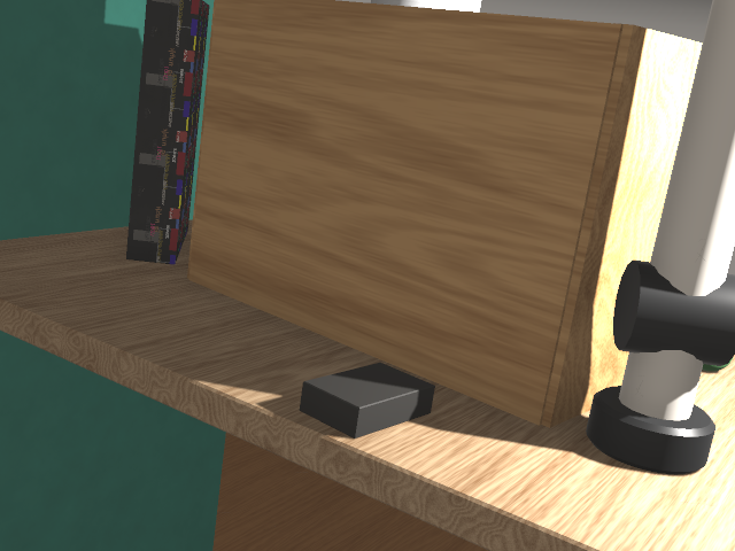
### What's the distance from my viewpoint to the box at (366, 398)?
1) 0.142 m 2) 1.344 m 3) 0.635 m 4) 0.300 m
3

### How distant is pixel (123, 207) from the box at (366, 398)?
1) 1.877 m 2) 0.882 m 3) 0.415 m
2

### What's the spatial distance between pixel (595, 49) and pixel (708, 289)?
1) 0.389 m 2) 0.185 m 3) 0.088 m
2

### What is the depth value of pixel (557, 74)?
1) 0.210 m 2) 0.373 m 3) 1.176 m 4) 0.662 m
4

